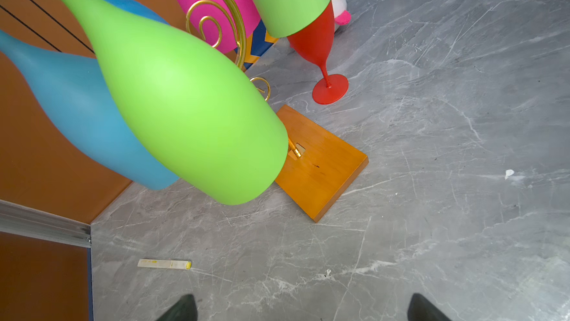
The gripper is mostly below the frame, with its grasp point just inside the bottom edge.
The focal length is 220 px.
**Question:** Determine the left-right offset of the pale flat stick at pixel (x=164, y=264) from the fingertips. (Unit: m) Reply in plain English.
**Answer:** To be in line with the pale flat stick at pixel (x=164, y=264), the fingertips should slide 0.250 m to the left.

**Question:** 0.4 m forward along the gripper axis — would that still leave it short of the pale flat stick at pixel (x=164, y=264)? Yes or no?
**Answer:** No.

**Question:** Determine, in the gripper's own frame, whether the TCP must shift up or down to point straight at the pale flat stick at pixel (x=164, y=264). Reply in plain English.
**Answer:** For pointing at the pale flat stick at pixel (x=164, y=264), the required vertical shift in the gripper's frame is down.

